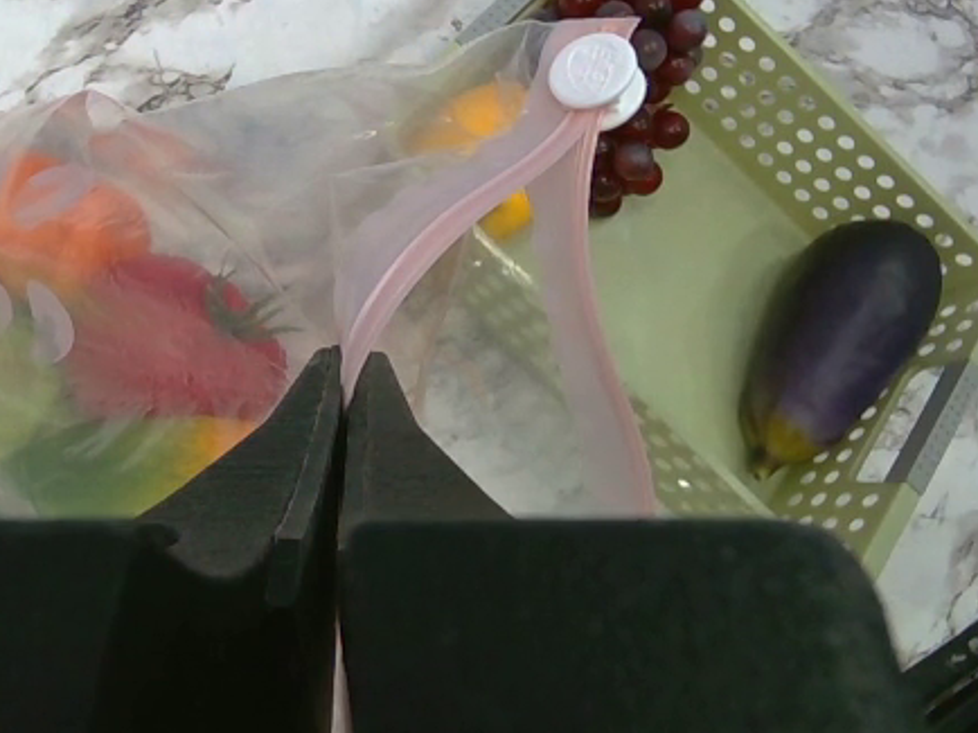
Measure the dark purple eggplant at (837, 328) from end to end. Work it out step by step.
Actual size ≈ 14.8 cm
Edges: (746, 456), (910, 226)
Size in pixels = √((910 - 746)² + (456 - 226)²) = 282 px
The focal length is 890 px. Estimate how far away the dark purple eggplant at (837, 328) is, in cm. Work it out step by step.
Depth = focal length · actual size / size in pixels = 890 · 14.8 / 282 = 46.7 cm
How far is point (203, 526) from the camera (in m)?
0.08
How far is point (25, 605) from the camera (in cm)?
3.1
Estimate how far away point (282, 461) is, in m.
0.10
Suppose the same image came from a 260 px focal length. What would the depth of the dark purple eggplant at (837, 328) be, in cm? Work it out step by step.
Depth = focal length · actual size / size in pixels = 260 · 14.8 / 282 = 13.6 cm
